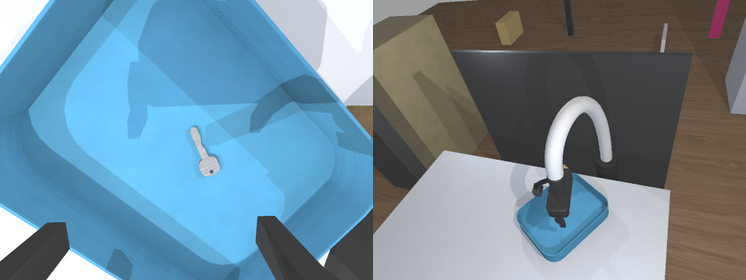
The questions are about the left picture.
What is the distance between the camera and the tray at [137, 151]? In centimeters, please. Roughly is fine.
Roughly 17 cm
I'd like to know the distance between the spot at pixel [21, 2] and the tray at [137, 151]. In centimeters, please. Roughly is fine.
Roughly 15 cm
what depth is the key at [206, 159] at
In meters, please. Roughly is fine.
Roughly 0.17 m
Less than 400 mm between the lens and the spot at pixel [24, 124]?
Yes
